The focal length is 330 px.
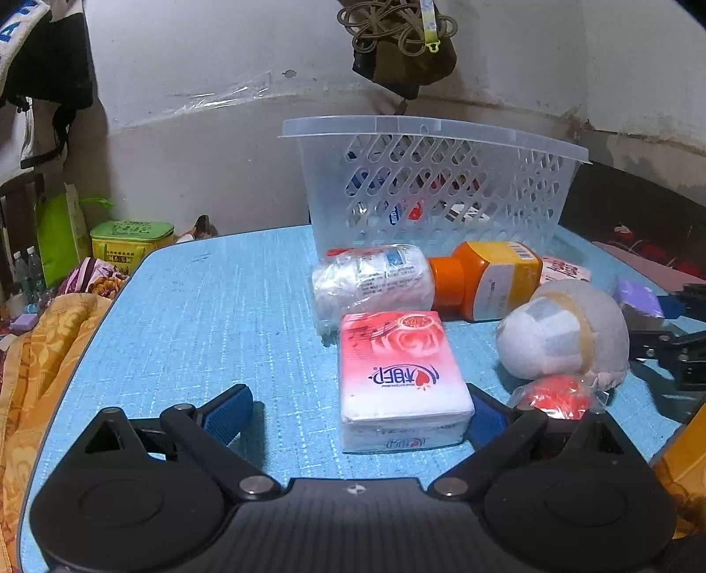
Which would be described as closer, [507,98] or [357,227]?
[357,227]

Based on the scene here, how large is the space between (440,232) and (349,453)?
197 mm

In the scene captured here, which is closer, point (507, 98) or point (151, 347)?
point (151, 347)

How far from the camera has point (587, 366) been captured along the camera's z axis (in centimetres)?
12.4

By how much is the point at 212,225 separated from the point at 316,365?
3.107ft

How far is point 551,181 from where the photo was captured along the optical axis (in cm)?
23.7

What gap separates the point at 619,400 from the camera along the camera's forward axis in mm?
142

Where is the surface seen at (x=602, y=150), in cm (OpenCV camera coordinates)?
(100.8, -66.0, 91.5)

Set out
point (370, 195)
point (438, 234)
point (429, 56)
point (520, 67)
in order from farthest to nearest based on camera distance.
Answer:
point (520, 67) → point (429, 56) → point (438, 234) → point (370, 195)

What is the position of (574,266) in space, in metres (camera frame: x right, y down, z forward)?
(0.189, -0.040, 0.233)

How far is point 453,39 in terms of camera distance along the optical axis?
30.07 inches

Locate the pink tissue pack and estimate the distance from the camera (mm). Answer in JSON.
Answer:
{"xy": [399, 375], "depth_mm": 133}

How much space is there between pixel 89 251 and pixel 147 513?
1.093 meters

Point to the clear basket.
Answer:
[435,185]

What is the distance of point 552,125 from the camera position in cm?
96.1

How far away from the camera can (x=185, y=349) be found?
0.191 meters

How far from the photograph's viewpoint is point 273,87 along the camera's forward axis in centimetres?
78.7

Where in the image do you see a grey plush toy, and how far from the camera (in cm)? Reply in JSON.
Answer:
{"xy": [565, 333], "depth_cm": 12.6}

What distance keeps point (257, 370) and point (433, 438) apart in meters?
0.102

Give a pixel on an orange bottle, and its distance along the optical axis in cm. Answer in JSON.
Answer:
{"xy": [490, 280], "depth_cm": 19.1}

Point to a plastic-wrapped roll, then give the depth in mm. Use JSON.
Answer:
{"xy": [371, 280], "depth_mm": 181}

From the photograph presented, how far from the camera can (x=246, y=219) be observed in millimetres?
981

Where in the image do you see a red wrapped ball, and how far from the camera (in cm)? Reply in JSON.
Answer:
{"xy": [558, 397], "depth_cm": 11.2}
